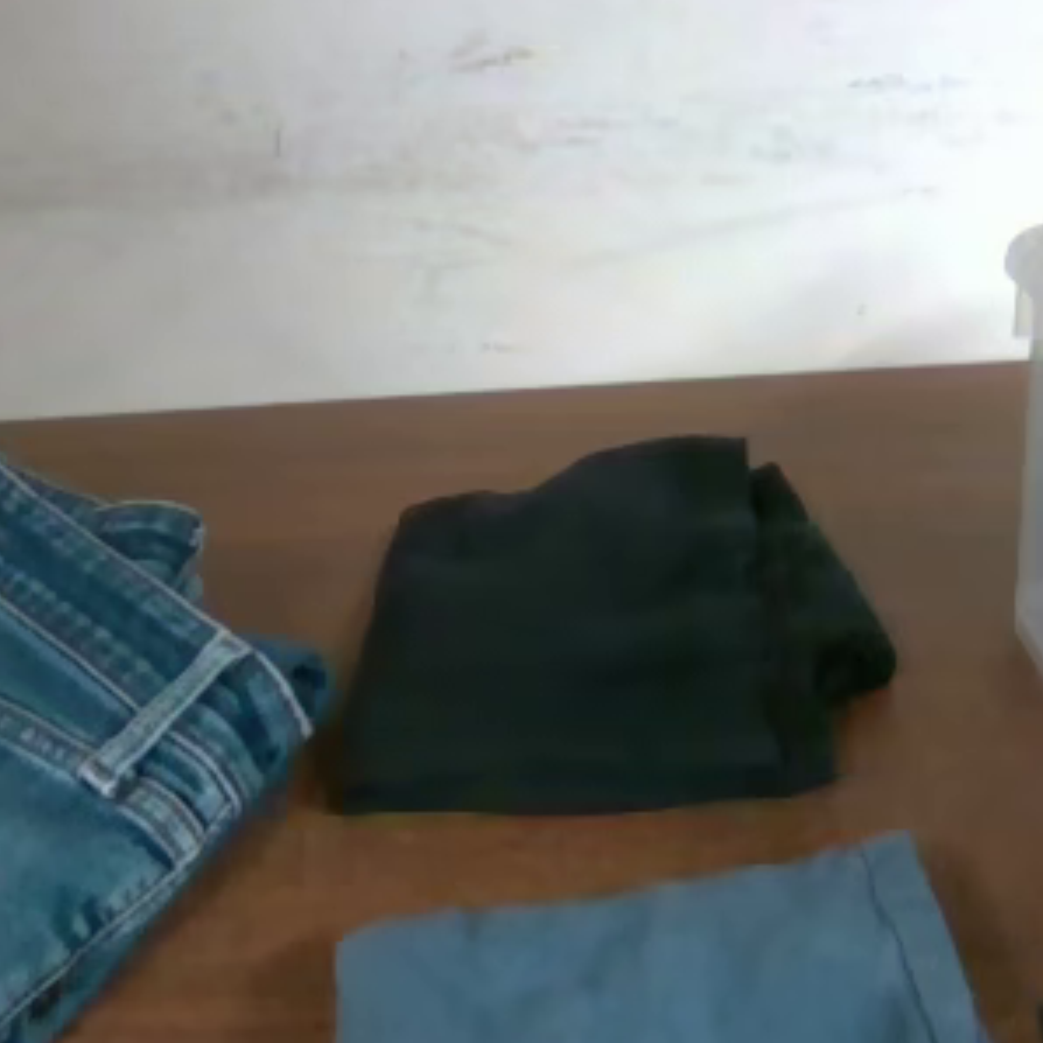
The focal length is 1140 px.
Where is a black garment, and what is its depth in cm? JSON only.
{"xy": [624, 638], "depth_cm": 39.4}
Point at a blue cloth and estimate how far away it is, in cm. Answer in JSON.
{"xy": [708, 1034], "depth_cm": 23.7}
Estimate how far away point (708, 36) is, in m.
0.534
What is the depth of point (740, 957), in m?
0.257
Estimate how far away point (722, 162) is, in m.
0.564
